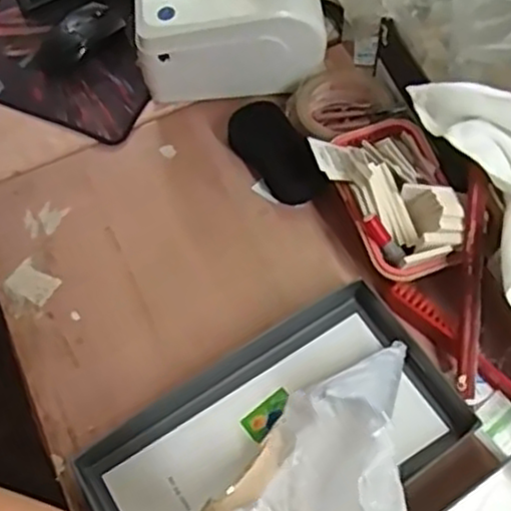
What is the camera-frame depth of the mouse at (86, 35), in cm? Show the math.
Opposite edges: (41, 71), (118, 9)
Physical size across the line of sight ≈ 11.8 cm
Size in the image = √((118 − 41)² + (71 − 9)²) = 99 px
Focal length ≈ 730 px
Depth = focal length × physical size ÷ size in the image = 730 × 11.8 ÷ 99 = 87.0 cm
